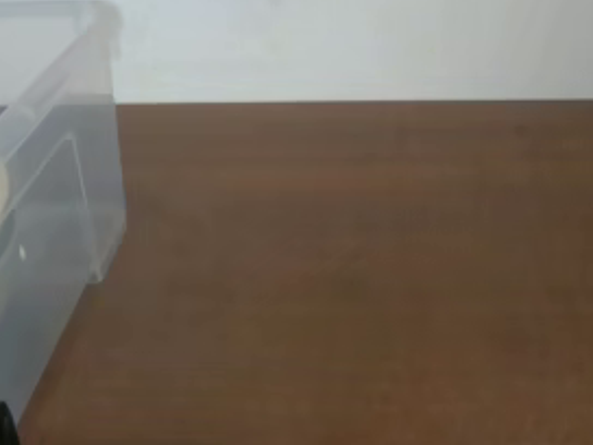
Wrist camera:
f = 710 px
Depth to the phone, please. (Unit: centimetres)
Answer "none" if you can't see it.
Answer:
none
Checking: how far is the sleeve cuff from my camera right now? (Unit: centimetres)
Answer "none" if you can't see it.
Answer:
none
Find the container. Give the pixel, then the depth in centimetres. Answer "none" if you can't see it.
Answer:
(73, 162), 36.5 cm
